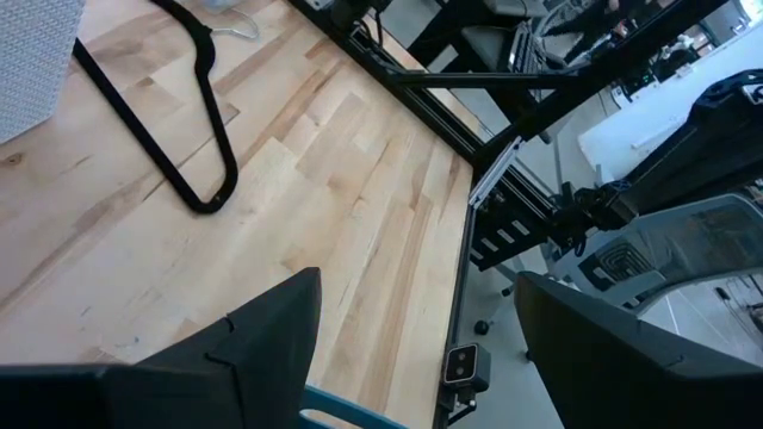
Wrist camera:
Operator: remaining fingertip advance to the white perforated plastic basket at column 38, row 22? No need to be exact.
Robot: Approx. 0.16 m.
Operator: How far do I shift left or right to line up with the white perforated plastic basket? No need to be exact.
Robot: My estimate is 0.22 m to the left.
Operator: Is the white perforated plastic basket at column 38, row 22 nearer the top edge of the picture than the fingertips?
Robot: Yes.
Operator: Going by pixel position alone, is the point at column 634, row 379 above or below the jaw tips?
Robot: The point at column 634, row 379 appears below the jaw tips in the camera image.
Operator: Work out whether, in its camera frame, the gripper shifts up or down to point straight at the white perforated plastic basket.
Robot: Up, in the image.
